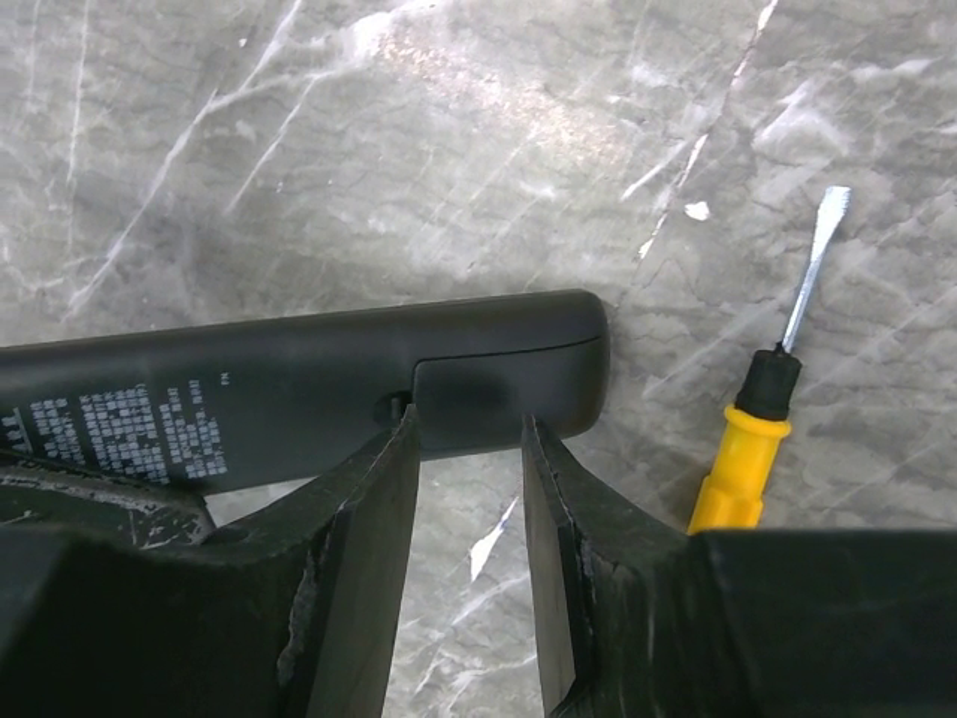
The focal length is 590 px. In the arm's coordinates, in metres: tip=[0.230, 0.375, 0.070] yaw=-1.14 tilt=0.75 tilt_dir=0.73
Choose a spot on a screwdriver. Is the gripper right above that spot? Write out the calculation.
Screwdriver: pixel (728, 497)
Spot straight below the gripper: (482, 416)
Error right in the picture ≈ 0.068 m
Error up in the picture ≈ -0.029 m
Picture right, in the arm's axes = (cos(yaw), sin(yaw)) = (cos(-1.14), sin(-1.14)) = (0.418, -0.909)
Picture up, in the arm's axes = (-sin(yaw), cos(yaw)) = (0.909, 0.418)
Move = error right · picture right + error up · picture up = 0.068 · (0.418, -0.909) + (-0.029) · (0.909, 0.418) = (0.002, -0.074) m
Target = tip + move = (0.230, 0.375) + (0.002, -0.074) = (0.232, 0.301) m
Length of the move = √(0.002² + (-0.074)²) = 0.074 m
Lined up (within 0.02 m)? 0.074 ≥ 0.02, so no
